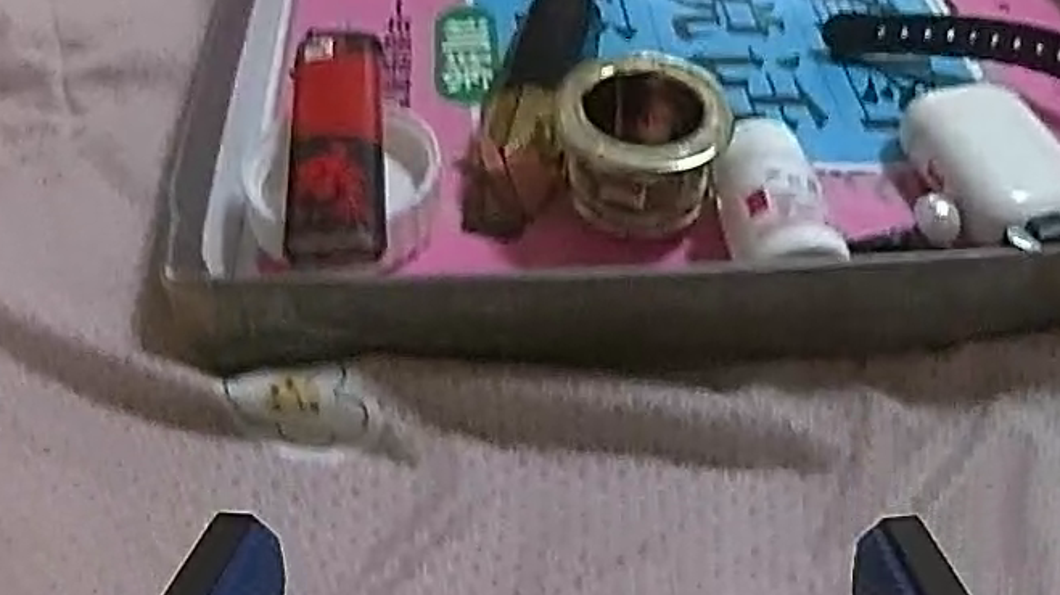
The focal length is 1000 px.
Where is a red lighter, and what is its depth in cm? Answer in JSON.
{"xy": [338, 145], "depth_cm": 22.5}
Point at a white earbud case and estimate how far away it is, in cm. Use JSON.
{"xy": [998, 161], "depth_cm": 24.8}
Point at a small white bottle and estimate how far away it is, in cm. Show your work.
Position in the image: (780, 198)
Opposite edges: (719, 219), (817, 179)
Size in the image = sqrt((817 - 719)^2 + (219 - 179)^2) = 106 px
True size: about 2.5 cm
Distance = focal length * true size / size in the image = 1000 * 2.5 / 106 = 23.6 cm
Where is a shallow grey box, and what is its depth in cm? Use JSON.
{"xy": [708, 306], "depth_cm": 21.4}
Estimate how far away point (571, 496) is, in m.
0.214
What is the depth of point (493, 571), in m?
0.199
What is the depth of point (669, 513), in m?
0.214
